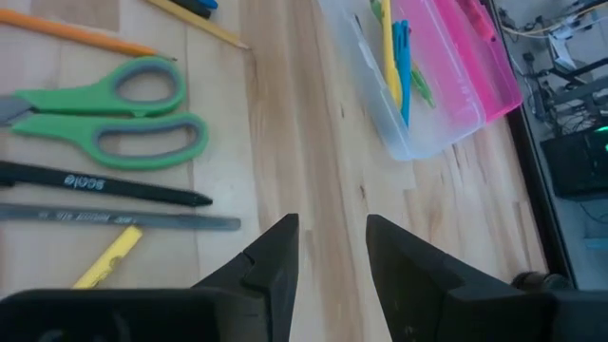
Which of the surface at column 573, row 252 and the yellow pencil located at column 108, row 256 is the camera farther from?
surface at column 573, row 252
How far is the surface at column 351, row 21 from me, looking through this camera in metres? No need to be exact. Number only.
0.28
What's the depth to the surface at column 440, row 270 in metres? No need to be exact. Number only.
0.07
